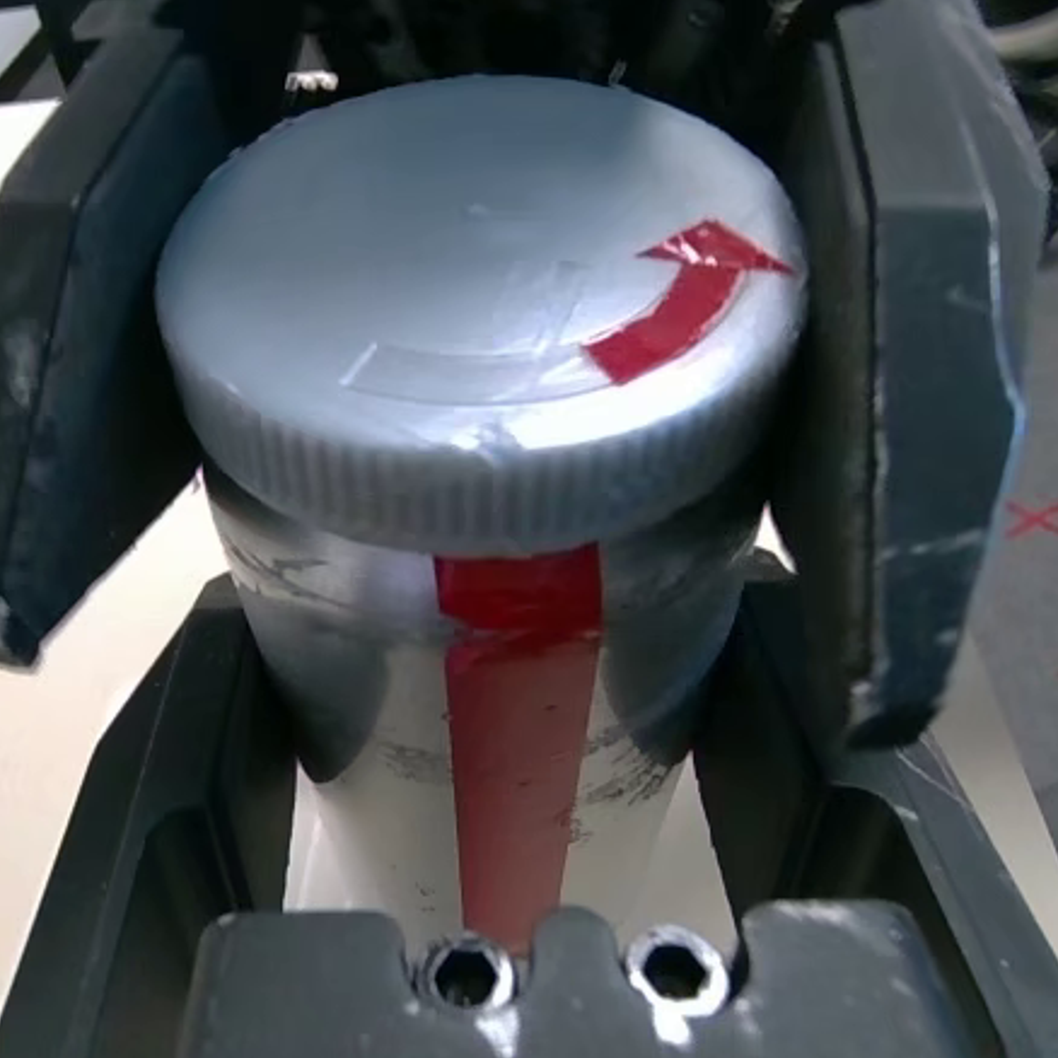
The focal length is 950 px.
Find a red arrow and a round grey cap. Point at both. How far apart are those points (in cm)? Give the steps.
Red arrow: at (718, 254), depth ≈ 7.3 cm
Round grey cap: at (481, 315), depth ≈ 7.1 cm
Offset in the image plane ≈ 1.9 cm
Depth offset = 7.3 - 7.1 = 0.2 cm
Straight-line distance = √(offset in the image plane² + depth offset²) = √(1.9² + 0.2²) = 1.9 cm
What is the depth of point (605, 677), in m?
0.08
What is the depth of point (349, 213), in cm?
7.9
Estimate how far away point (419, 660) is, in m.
0.08
